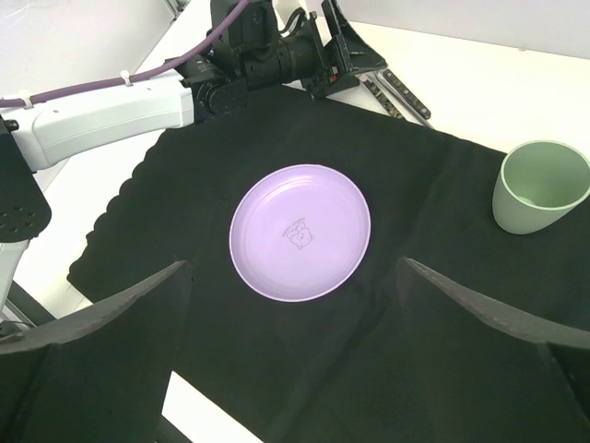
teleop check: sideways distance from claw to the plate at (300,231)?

0.7 cm to the right.

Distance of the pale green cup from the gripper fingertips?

About 38.7 cm.

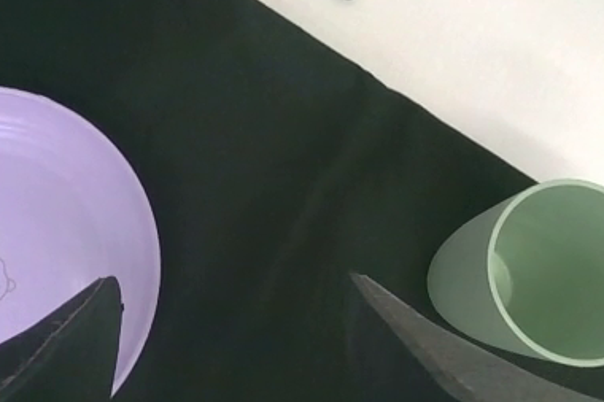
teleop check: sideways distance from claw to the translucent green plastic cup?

16.9 cm to the right.

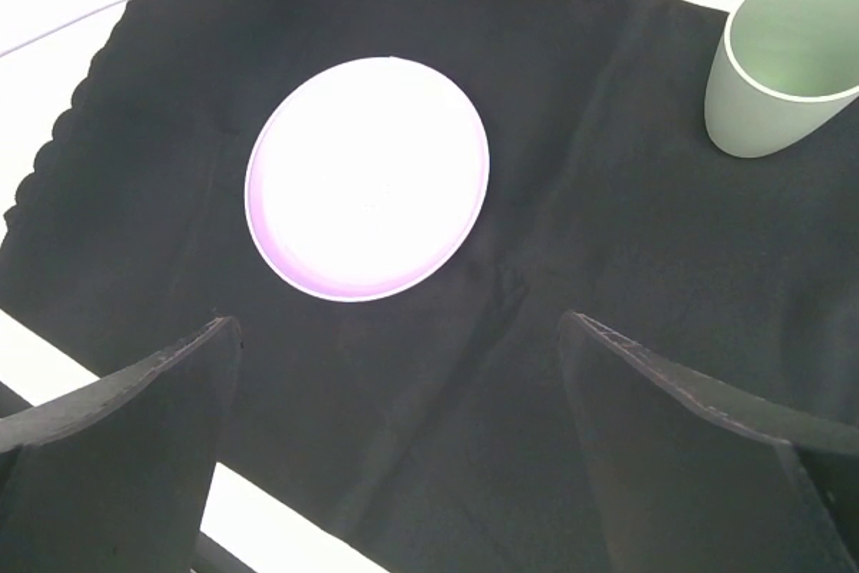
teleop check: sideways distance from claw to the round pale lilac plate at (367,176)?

2.7 cm to the left.

